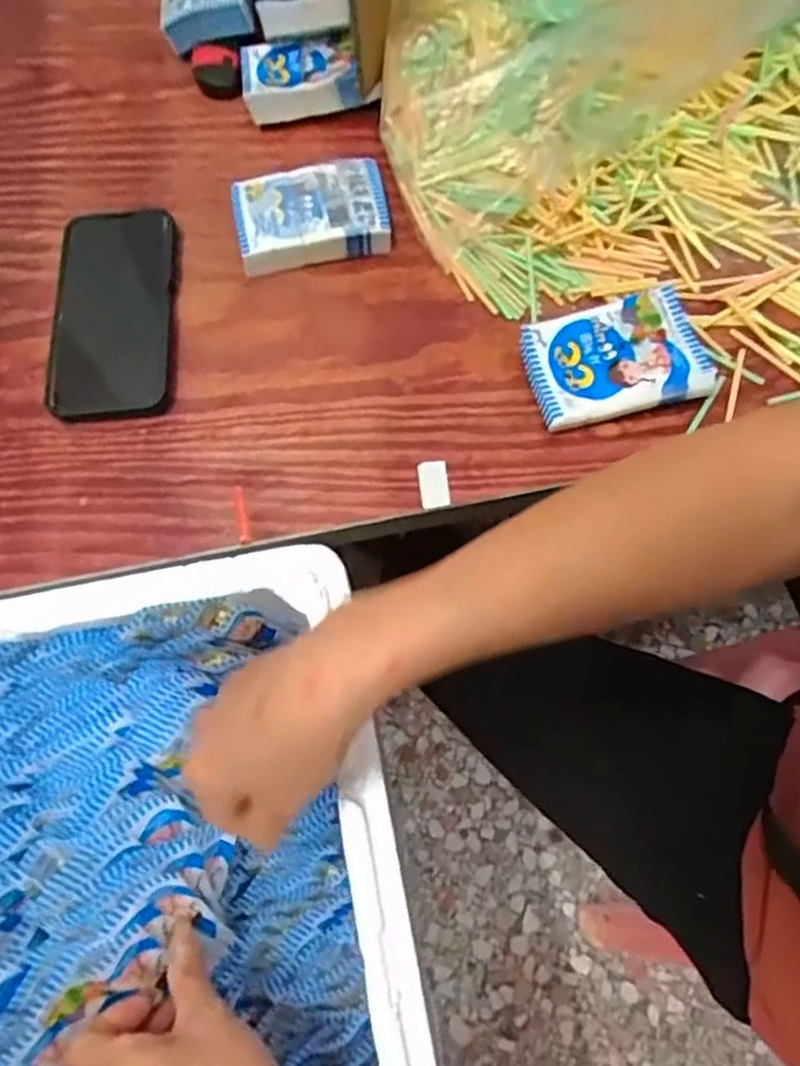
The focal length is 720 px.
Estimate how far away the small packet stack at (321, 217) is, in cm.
50.7
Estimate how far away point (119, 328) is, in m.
0.486
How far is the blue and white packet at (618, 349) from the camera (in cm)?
45.6
